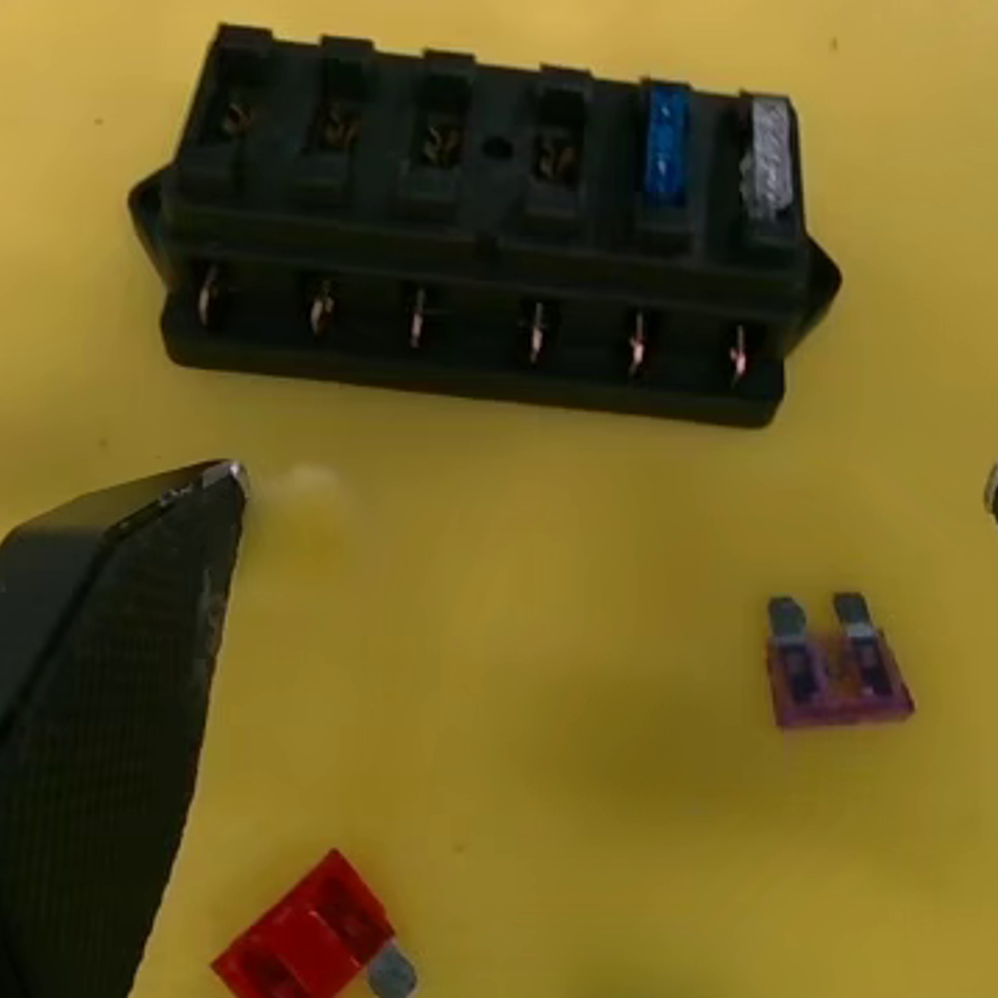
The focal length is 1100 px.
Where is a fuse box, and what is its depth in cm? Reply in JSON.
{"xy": [440, 221], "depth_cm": 14.5}
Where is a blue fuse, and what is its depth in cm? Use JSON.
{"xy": [668, 101], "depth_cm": 15.4}
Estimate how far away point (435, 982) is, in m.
0.125
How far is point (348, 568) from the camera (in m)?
0.151
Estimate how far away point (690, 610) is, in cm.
15.0
